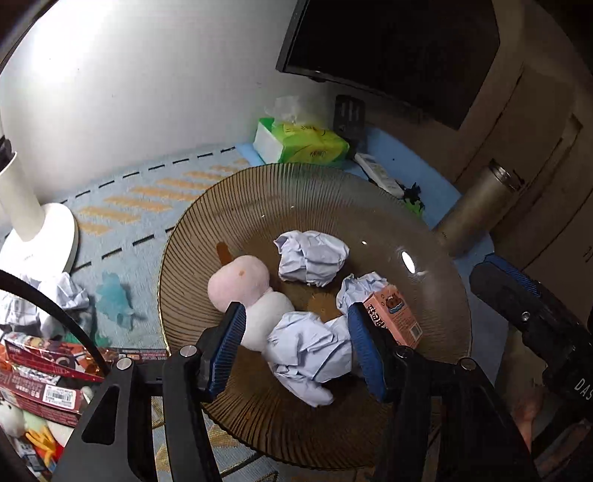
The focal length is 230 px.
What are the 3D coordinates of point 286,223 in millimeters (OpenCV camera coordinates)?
(-11, -19, 246)

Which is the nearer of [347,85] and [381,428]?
[381,428]

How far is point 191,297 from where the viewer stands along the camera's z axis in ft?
0.477

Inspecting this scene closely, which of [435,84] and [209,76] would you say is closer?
[209,76]

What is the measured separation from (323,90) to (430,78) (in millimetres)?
262

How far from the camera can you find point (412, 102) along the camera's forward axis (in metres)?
0.390

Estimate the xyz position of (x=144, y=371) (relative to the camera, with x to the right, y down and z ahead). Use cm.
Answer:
(-5.7, 4.8, 6.1)

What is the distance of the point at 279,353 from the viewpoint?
0.130 m

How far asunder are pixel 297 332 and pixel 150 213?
21.7 centimetres

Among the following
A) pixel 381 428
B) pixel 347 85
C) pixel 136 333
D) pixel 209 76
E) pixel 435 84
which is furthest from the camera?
pixel 435 84

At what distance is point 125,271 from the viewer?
18.0 centimetres

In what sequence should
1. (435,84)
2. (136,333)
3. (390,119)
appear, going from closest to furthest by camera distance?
(136,333), (435,84), (390,119)

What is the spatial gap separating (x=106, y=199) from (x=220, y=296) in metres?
0.220

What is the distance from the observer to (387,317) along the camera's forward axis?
0.513ft

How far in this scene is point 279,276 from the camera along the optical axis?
0.698 feet

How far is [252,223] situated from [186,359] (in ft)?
0.541

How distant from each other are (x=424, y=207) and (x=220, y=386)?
0.478 meters

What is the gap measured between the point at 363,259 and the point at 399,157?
12.13 inches

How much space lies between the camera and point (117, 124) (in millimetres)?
203

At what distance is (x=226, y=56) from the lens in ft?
0.751

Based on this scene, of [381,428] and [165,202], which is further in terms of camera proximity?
[165,202]

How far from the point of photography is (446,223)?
33.3 centimetres

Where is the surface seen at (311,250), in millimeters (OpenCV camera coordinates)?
(13, 8, 197)
